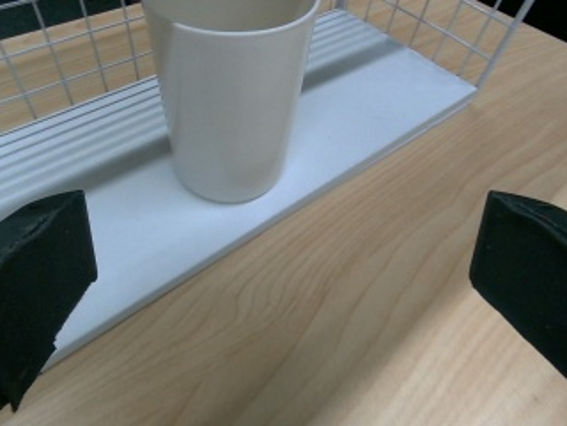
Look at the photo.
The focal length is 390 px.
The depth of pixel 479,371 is 19.6 cm.
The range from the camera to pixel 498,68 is 37.5 cm.
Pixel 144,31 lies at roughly 34.4 cm from the camera.
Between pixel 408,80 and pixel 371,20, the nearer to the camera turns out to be pixel 408,80.
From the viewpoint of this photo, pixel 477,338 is 20.7 cm away.
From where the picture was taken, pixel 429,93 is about 31.4 cm away.
